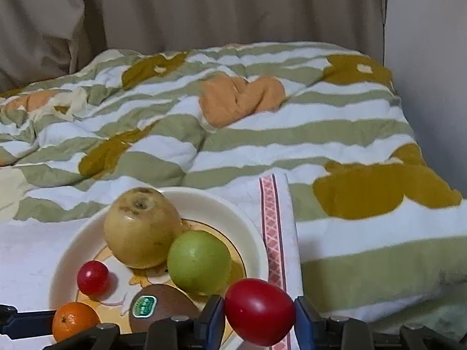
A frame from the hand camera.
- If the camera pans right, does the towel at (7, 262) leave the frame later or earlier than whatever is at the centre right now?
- earlier
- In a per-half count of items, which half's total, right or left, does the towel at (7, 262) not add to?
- right
